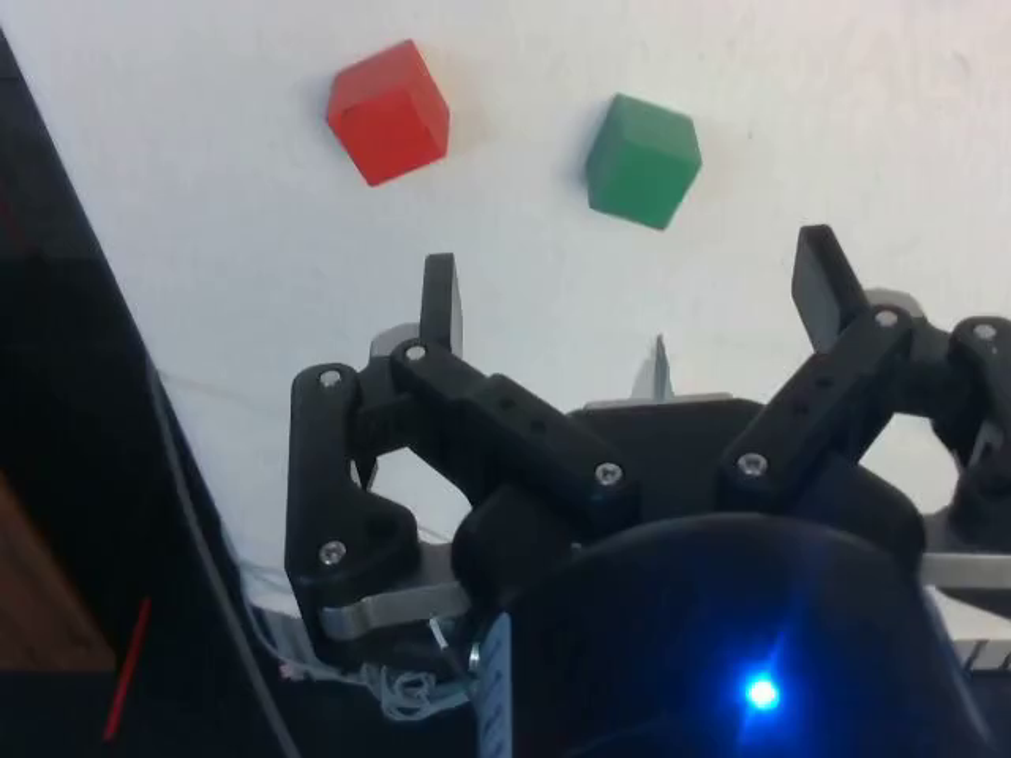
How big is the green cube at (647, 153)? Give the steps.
Actual span ≈ 6.6 cm
Edge pixels: (625, 216), (663, 109)
Span in the image = √((663 - 625)² + (216 - 109)²) = 114 px
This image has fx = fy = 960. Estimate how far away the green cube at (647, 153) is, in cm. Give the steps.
Distance = focal length · actual span / span in the image = 960 · 6.6 / 114 = 55.6 cm
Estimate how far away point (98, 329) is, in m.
1.75
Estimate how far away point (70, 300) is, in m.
1.71
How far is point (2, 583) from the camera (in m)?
1.53
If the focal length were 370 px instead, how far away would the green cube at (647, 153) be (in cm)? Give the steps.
Distance = focal length · actual span / span in the image = 370 · 6.6 / 114 = 21.4 cm
